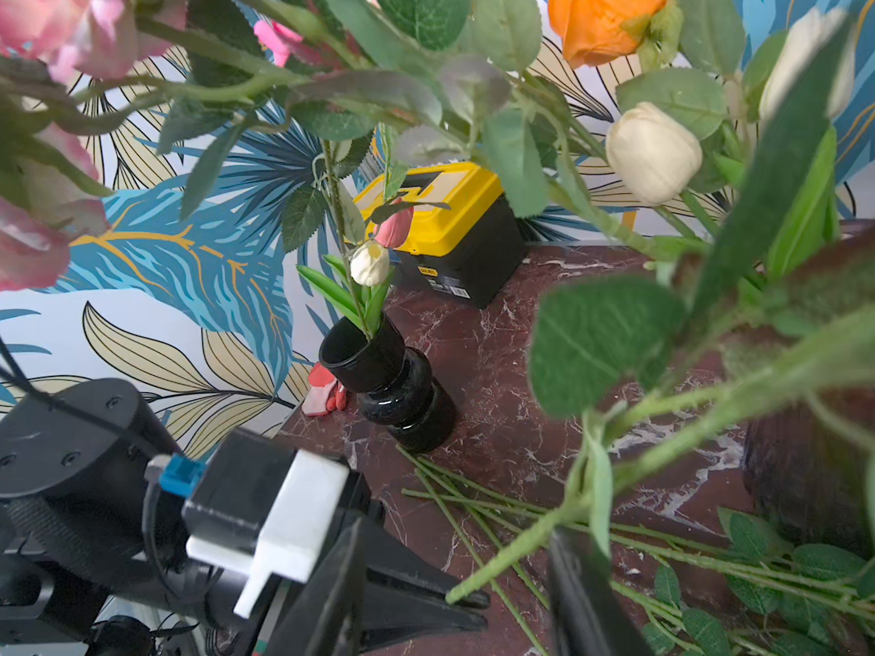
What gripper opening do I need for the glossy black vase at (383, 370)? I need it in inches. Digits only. 3.9
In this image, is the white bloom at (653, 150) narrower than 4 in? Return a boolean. True
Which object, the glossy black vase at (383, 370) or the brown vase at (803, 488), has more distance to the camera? glossy black vase
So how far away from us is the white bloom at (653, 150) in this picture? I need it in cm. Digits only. 19.1
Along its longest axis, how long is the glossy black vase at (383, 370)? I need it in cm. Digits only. 20.0
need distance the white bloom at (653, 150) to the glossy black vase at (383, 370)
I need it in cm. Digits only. 35.4
